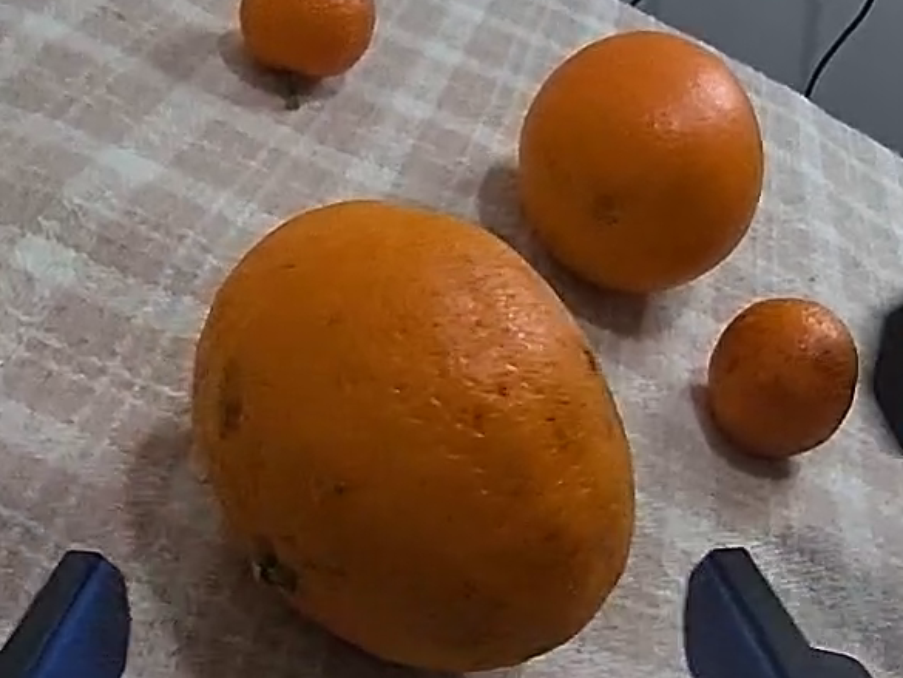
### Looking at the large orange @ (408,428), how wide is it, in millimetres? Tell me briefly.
The large orange @ (408,428) is approximately 53 mm in width.

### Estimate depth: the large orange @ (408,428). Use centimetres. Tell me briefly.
Looking through the camera, the large orange @ (408,428) is about 11.3 cm away.

